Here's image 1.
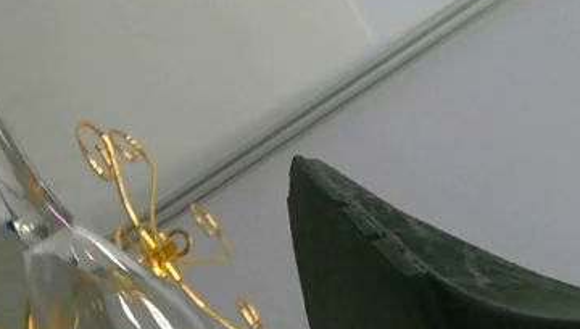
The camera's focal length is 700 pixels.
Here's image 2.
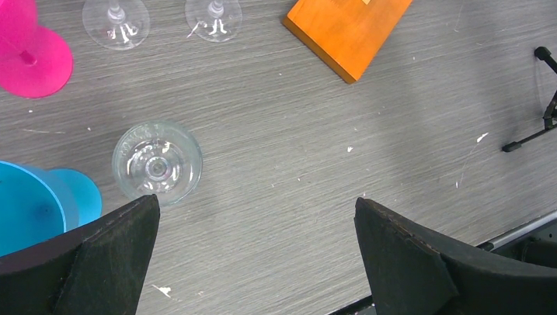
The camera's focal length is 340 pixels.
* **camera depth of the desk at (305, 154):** 0.42 m
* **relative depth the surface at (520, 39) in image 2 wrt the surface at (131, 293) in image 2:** 0.46 m
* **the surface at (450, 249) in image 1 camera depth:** 0.10 m
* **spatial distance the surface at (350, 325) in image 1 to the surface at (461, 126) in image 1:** 0.92 m
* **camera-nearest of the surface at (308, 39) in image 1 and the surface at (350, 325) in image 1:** the surface at (350, 325) in image 1
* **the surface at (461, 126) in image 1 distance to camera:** 1.01 m
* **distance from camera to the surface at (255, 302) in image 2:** 0.39 m
